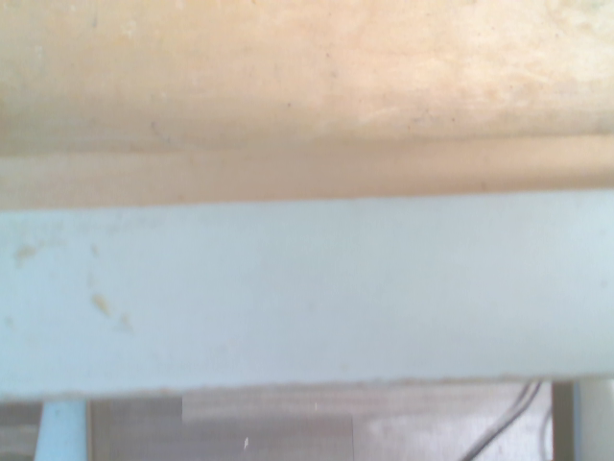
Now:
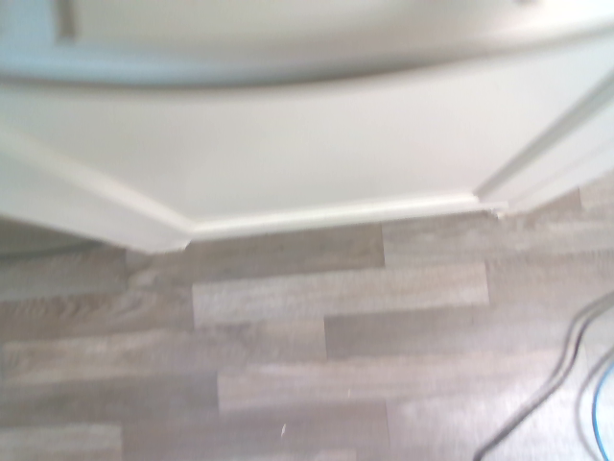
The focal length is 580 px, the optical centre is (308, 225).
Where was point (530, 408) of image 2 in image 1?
[495, 432]
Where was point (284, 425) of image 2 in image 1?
[247, 439]
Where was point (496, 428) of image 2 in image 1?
[461, 451]
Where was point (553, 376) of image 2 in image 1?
[519, 400]
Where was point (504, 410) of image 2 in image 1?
[470, 433]
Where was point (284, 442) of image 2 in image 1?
[246, 454]
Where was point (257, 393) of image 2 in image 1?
[223, 402]
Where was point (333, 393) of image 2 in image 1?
[300, 407]
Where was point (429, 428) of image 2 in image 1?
[394, 448]
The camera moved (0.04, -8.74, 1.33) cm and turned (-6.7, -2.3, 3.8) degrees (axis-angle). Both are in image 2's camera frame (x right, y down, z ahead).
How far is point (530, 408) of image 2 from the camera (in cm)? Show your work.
In image 1: (495, 432)
Lens distortion: small
With the camera's turn undone = (495, 432) rotated by (6.7, 2.3, -3.8) degrees = (525, 347)
Parallax in y = 347 − 408 = -61 px
Pixels from centre = 347 − 225 = 122 px
Depth = (focal length × move down − pixels from centre × move ahead) ÷ parallax = (580 × (-8.74) − 122 × 1.33) ÷ (-61) = (-5069.2 − 162.26) ÷ (-61) = -5231.46 ÷ (-61) = 85.8 cm
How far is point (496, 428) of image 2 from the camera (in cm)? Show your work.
In image 1: (461, 451)
Lens distortion: small
With the camera's turn undone = (461, 451) rotated by (6.7, 2.3, -3.8) degrees = (492, 367)
Parallax in y = 367 − 428 = -61 px
Pixels from centre = 367 − 225 = 142 px
Depth = (focal length × move down − pixels from centre × move ahead) ÷ parallax = (580 × (-8.74) − 142 × 1.33) ÷ (-61) = (-5069.2 − 188.86) ÷ (-61) = -5258.06 ÷ (-61) = 86.2 cm
